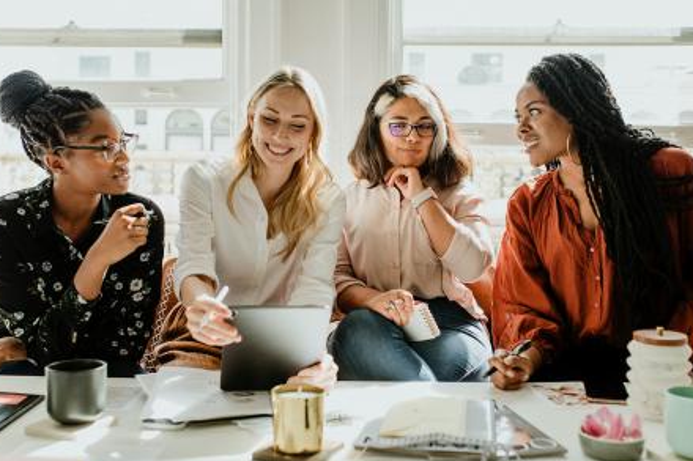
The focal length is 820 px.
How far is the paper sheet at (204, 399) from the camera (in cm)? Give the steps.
Edge pixels: (142, 407), (269, 394)
Actual size ≈ 21.7 cm
Apparent size = √((269 − 142)² + (407 − 394)²) = 128 px
Depth = focal length × actual size ÷ apparent size = 820 × 21.7 ÷ 128 = 139.0 cm
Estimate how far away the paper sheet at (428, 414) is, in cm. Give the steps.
Edge pixels: (382, 418), (466, 417)
Actual size ≈ 13.0 cm
Apparent size = √((466 − 382)² + (418 − 417)²) = 84 px
Depth = focal length × actual size ÷ apparent size = 820 × 13.0 ÷ 84 = 126.9 cm
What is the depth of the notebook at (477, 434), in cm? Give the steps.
Edge pixels: (355, 444), (565, 449)
Actual size ≈ 31.5 cm
Apparent size = √((565 − 355)² + (449 − 444)²) = 210 px
Depth = focal length × actual size ÷ apparent size = 820 × 31.5 ÷ 210 = 123.0 cm
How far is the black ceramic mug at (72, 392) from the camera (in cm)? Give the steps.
Edge pixels: (76, 359), (76, 425)
Actual size ≈ 10.5 cm
Apparent size = 425 − 359 = 66 px
Depth = focal length × actual size ÷ apparent size = 820 × 10.5 ÷ 66 = 130.5 cm
